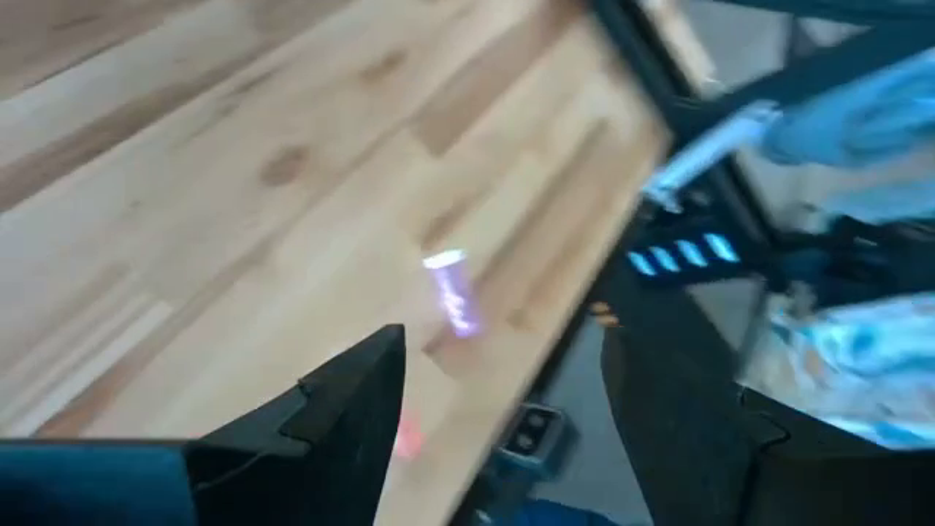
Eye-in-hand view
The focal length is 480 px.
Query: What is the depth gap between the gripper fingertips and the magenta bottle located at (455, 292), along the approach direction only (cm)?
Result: 24.7 cm in the pointing direction.
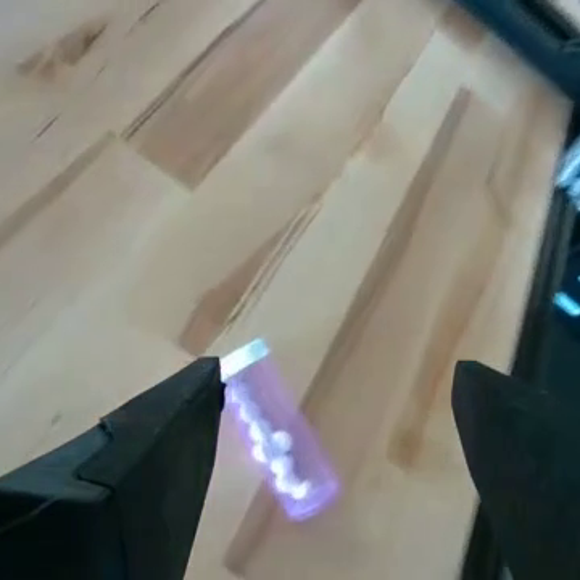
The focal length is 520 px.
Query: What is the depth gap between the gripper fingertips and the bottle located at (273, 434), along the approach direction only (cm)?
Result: 6.5 cm in the pointing direction.
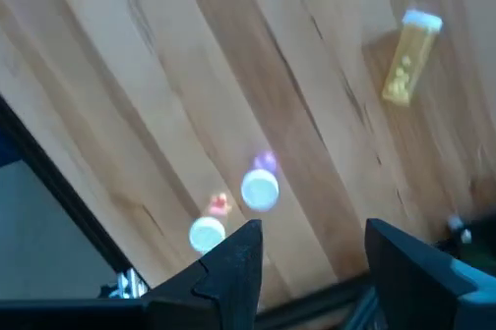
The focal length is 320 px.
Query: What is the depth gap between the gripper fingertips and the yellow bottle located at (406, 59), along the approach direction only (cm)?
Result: 18.0 cm in the pointing direction.
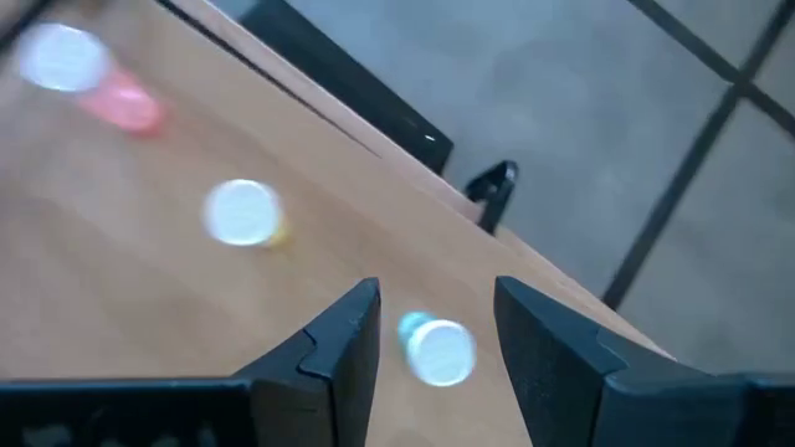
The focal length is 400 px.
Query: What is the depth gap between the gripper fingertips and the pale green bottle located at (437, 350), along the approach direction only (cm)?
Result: 4.1 cm in the pointing direction.
